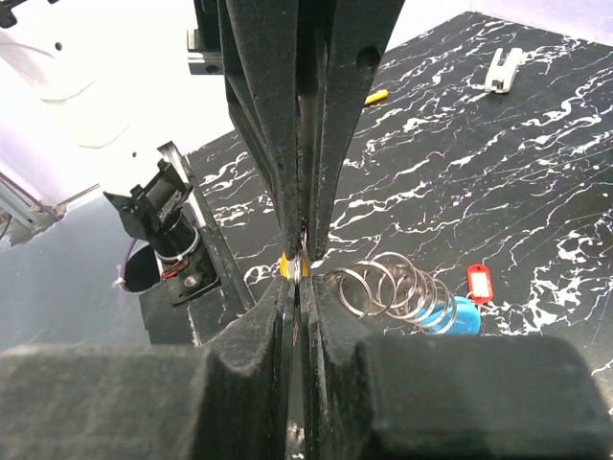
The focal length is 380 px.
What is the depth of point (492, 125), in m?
0.560
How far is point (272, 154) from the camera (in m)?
0.130
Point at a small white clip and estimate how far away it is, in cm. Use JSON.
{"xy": [501, 76], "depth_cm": 59.2}
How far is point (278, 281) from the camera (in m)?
0.133
